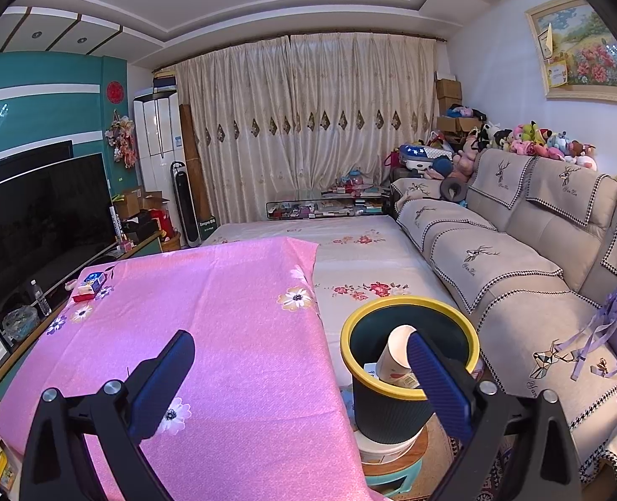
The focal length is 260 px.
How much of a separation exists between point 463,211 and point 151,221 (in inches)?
104.55

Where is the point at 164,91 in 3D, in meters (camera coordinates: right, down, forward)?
(-1.522, -1.736, 2.083)

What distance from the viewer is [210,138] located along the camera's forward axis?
2723 millimetres

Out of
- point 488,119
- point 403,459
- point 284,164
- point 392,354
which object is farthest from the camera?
point 284,164

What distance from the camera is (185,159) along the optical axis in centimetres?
252.2

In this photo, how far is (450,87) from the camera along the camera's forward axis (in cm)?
214.1

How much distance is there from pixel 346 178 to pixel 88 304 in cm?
279.4

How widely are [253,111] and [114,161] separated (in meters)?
1.632

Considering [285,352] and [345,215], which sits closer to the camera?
[285,352]

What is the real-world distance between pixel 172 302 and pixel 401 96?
299.3 cm

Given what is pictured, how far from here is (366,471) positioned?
417 millimetres

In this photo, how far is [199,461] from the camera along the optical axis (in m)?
0.175

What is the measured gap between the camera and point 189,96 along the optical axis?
249.8 centimetres

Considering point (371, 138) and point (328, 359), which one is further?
point (371, 138)

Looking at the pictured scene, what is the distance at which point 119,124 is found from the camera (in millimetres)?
1879

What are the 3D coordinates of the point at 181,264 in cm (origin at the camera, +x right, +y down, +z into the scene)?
(-30.6, 3.2, 56.9)

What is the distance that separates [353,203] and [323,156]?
67.8 centimetres

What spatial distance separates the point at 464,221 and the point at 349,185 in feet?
5.154

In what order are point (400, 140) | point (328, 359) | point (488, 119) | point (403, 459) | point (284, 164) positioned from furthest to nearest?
point (284, 164)
point (400, 140)
point (488, 119)
point (403, 459)
point (328, 359)

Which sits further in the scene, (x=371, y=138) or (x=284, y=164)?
(x=284, y=164)

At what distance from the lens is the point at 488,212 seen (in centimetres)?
155.6

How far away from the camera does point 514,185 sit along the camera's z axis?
130.7 centimetres

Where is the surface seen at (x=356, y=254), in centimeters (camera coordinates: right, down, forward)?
(33.3, 3.0, 179.6)
